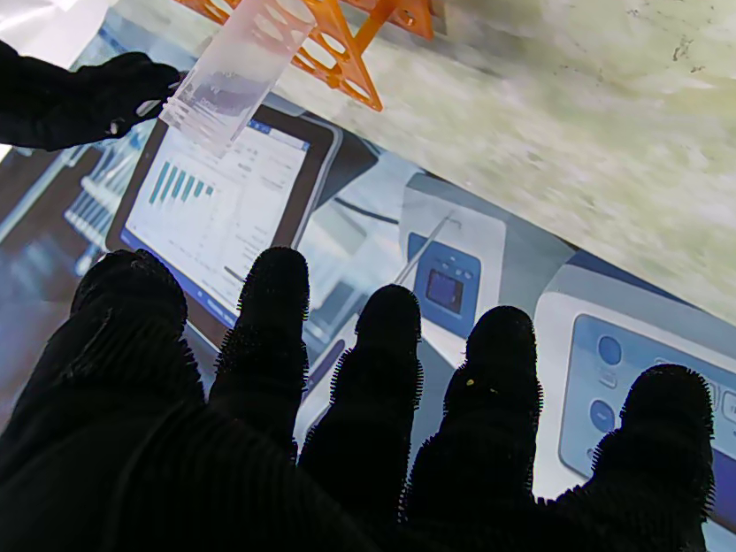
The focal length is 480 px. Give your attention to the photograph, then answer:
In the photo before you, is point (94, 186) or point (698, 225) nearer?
point (698, 225)

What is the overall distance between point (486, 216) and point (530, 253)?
7.5cm

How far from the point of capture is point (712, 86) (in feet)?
0.57

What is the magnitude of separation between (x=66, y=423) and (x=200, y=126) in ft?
0.50

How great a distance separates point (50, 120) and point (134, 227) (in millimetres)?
643

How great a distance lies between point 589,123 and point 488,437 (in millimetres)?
197

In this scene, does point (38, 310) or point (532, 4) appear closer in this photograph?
point (532, 4)

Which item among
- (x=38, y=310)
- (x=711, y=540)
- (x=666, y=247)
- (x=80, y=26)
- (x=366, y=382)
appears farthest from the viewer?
(x=80, y=26)

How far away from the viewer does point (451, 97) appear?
31.8 cm

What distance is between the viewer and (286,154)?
0.78 m

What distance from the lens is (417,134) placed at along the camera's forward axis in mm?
433

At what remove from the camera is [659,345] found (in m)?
0.55

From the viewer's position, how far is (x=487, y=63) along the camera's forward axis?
253 mm

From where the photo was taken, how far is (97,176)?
88.7cm

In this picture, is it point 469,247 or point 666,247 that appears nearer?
point 666,247

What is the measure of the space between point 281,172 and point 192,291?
0.24 m

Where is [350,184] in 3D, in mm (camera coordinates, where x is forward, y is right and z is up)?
(728, -27, 139)

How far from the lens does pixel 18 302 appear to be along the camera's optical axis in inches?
33.29

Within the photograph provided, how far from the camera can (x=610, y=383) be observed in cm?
54.7

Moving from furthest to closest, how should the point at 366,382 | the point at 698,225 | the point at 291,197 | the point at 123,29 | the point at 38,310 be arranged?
the point at 123,29 → the point at 38,310 → the point at 291,197 → the point at 698,225 → the point at 366,382

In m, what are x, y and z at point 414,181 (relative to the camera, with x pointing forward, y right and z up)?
(0.697, 0.065, 0.136)

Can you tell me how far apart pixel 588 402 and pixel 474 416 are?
1.622 ft

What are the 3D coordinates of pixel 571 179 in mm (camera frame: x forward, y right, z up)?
(325, 133, 64)
